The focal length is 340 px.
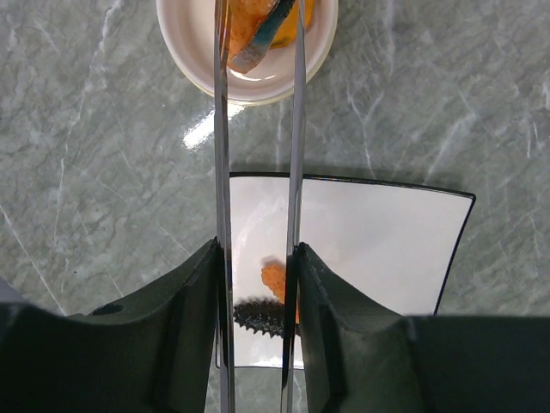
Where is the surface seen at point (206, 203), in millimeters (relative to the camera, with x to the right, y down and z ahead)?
(-63, -5, 314)

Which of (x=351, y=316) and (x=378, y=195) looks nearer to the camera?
(x=351, y=316)

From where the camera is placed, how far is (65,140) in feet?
0.980

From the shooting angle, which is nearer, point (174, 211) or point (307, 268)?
point (307, 268)

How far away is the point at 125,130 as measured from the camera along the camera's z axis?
0.960 feet

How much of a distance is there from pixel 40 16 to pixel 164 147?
13.5cm

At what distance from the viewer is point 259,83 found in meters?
0.231

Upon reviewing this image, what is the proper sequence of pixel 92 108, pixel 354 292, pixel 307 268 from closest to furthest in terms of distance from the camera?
pixel 354 292 < pixel 307 268 < pixel 92 108

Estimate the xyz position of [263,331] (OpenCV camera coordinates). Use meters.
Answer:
(-0.010, 0.119, 0.325)

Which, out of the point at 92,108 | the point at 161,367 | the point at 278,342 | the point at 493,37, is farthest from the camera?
the point at 278,342

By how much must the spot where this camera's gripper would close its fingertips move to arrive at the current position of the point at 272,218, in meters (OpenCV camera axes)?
(0.005, -0.009, 0.152)

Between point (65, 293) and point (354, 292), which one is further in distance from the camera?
point (65, 293)

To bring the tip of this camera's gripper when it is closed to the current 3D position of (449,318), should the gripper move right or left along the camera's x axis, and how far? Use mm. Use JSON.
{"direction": "right", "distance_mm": 23}

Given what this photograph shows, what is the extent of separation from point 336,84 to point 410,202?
0.116 metres

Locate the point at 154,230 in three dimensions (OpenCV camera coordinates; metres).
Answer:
(-0.116, 0.021, 0.327)

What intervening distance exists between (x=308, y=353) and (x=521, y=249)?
313 millimetres

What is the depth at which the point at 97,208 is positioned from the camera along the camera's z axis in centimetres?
32.2

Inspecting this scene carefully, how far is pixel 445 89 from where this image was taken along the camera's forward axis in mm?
267

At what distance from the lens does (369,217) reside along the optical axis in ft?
0.974

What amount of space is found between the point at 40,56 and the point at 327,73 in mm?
236

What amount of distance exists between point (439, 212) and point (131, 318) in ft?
0.911

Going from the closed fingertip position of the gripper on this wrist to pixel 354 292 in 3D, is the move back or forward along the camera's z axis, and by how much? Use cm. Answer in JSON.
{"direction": "back", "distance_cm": 5.9}

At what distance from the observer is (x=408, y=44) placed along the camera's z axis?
0.257 meters

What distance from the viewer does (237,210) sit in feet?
0.969

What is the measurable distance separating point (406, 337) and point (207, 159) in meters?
0.279

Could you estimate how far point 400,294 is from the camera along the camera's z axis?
32.5cm

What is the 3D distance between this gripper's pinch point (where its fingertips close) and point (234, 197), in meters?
0.144
